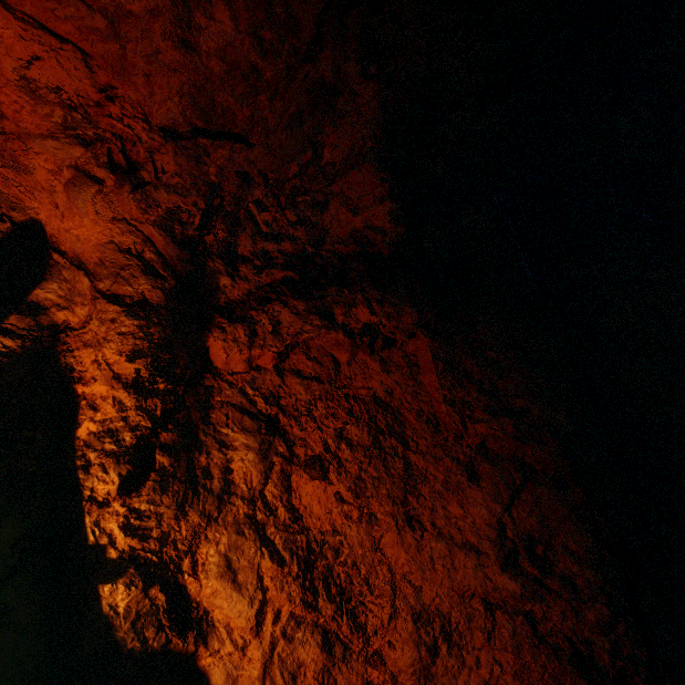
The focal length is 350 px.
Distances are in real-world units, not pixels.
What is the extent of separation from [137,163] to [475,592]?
3.51 m

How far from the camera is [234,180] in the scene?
281 cm

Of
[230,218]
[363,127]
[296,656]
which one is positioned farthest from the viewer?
[230,218]

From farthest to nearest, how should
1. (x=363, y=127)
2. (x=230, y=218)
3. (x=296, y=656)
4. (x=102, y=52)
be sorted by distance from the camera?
(x=230, y=218)
(x=363, y=127)
(x=296, y=656)
(x=102, y=52)

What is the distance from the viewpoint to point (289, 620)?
2.32 meters

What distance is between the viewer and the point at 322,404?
8.71 feet

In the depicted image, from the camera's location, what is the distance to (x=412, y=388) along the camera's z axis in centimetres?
268

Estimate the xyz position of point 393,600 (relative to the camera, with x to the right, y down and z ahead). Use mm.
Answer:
(328, 1651, 2280)

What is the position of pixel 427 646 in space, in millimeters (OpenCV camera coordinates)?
(512, 1821, 2131)

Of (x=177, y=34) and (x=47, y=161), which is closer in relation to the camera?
(x=177, y=34)

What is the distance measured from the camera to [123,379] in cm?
255

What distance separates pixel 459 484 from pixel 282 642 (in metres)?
1.52

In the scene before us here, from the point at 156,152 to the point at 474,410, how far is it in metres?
2.87

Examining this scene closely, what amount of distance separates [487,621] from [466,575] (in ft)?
0.77

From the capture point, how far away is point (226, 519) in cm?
249

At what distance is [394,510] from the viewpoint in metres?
2.43

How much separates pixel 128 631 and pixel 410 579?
177cm

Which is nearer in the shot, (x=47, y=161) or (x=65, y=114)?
(x=65, y=114)

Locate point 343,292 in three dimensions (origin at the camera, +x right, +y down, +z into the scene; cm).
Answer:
(1, -42, 294)

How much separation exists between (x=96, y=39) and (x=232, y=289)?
1.64 metres

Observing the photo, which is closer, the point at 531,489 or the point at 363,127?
the point at 531,489

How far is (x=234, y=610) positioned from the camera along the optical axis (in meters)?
2.38

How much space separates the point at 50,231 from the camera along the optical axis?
8.66 ft
